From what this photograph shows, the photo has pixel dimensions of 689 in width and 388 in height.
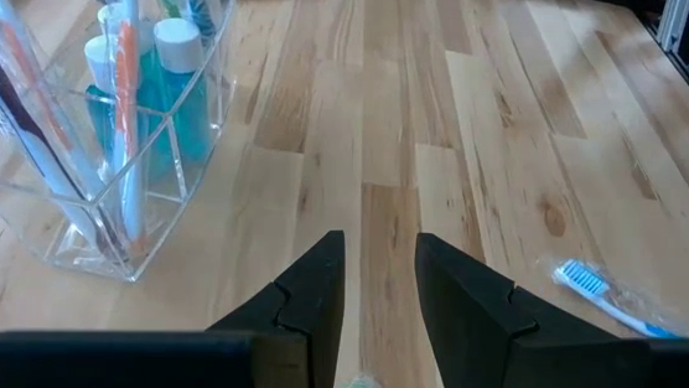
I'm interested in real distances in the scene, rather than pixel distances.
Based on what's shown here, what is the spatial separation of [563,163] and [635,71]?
0.767 feet

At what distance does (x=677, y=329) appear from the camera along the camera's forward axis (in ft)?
0.89

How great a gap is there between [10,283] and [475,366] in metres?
0.24

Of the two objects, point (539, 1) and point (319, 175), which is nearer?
point (319, 175)

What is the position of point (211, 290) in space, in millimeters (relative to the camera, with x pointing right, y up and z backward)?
(-75, -55, -228)

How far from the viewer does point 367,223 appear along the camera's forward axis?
27.5cm

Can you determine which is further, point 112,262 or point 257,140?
point 257,140

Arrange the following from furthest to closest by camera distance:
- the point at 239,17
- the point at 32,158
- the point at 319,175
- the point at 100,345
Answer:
the point at 239,17
the point at 319,175
the point at 32,158
the point at 100,345

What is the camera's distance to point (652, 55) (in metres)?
0.51

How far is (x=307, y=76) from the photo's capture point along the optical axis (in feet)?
1.16

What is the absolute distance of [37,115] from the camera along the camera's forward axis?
6.95 inches

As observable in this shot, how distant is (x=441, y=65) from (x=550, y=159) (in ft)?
0.46

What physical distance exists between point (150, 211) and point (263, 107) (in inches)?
4.79

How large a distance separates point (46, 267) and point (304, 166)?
16.5 cm

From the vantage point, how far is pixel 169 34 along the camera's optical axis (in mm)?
206

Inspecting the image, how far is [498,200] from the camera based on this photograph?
1.021 feet

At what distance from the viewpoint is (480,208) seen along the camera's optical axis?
302 millimetres

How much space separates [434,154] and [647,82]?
1.085 ft

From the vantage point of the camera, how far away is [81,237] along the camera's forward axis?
23.1 cm

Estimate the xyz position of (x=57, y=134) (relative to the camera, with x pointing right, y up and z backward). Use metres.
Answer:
(-0.133, 0.028, -0.184)

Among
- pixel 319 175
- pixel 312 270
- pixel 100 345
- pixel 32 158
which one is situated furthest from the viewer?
pixel 319 175

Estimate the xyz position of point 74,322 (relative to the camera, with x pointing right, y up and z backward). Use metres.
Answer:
(-0.138, -0.066, -0.205)

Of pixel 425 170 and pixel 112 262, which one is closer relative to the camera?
pixel 112 262
